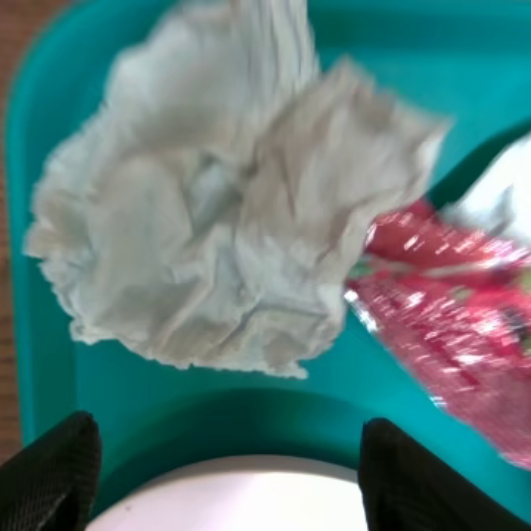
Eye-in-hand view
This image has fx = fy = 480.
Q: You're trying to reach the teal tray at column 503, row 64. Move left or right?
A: right
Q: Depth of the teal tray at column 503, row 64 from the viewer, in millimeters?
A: 141 mm
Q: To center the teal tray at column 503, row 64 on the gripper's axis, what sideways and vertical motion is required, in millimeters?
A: right 81 mm; up 64 mm
